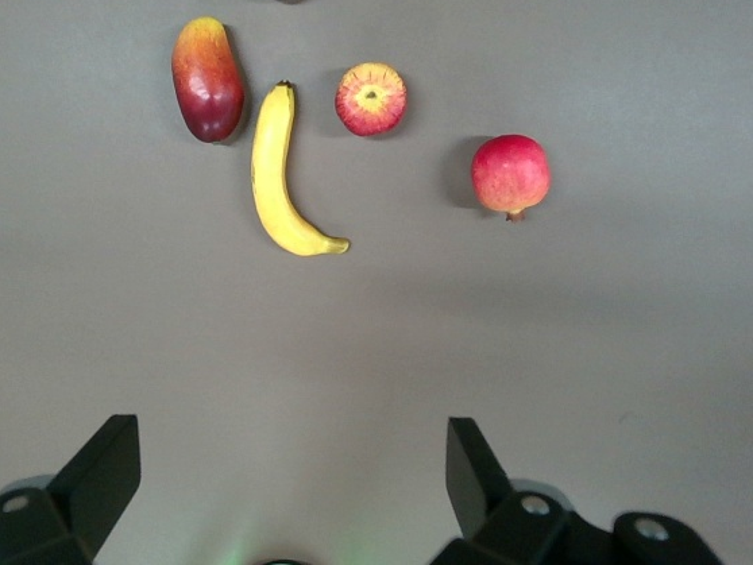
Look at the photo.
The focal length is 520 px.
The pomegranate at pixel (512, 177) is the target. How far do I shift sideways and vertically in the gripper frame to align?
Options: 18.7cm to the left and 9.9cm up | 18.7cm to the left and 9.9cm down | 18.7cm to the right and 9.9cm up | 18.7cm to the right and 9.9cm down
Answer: 18.7cm to the right and 9.9cm up
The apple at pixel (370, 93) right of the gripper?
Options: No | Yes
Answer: Yes
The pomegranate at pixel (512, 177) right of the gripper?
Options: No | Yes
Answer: Yes
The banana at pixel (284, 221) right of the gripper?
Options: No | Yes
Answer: No
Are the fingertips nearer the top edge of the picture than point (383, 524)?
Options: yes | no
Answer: yes
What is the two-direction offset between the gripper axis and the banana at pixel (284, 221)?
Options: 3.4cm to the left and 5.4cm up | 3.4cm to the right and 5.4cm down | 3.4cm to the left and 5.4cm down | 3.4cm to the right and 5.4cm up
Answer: 3.4cm to the left and 5.4cm up
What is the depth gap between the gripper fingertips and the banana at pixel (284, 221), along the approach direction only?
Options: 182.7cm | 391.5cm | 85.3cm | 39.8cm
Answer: 39.8cm
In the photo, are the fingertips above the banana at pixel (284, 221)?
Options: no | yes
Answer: no
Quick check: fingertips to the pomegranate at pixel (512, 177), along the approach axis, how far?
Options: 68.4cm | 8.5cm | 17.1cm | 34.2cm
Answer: 34.2cm
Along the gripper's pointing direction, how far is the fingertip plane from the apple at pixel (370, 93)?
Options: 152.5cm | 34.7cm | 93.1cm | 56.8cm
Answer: 34.7cm
